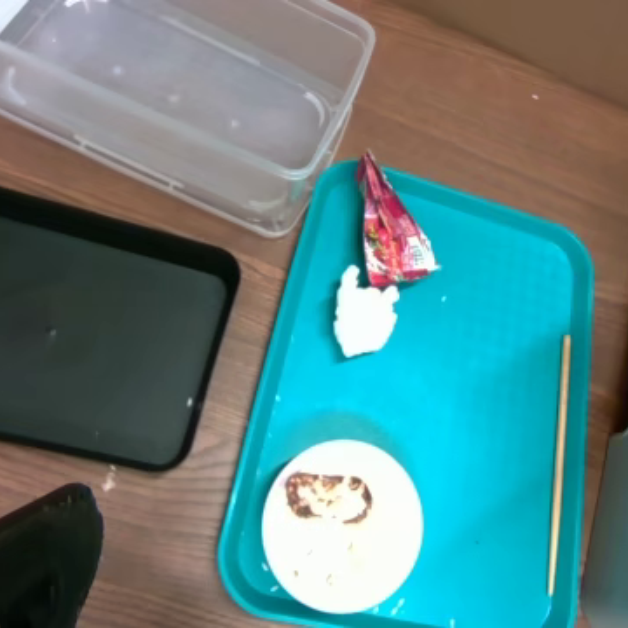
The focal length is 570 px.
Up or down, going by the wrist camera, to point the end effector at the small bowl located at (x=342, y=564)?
down
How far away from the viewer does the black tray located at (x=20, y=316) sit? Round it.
45 centimeters
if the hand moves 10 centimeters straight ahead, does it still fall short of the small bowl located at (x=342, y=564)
yes
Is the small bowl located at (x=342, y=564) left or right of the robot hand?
left
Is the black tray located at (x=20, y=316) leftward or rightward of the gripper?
left
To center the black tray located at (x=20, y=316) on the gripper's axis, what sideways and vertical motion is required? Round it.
left by 28 centimeters, then down by 12 centimeters
